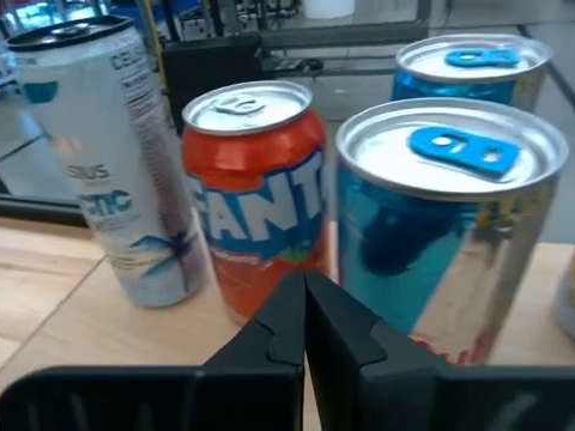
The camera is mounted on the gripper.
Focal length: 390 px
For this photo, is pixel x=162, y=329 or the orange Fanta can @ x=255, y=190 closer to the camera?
The orange Fanta can @ x=255, y=190
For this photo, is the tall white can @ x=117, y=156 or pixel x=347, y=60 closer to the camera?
The tall white can @ x=117, y=156
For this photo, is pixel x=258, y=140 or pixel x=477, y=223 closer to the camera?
Pixel x=477, y=223
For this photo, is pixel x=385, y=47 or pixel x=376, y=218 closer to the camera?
Pixel x=376, y=218
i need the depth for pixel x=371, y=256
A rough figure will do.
10 centimetres
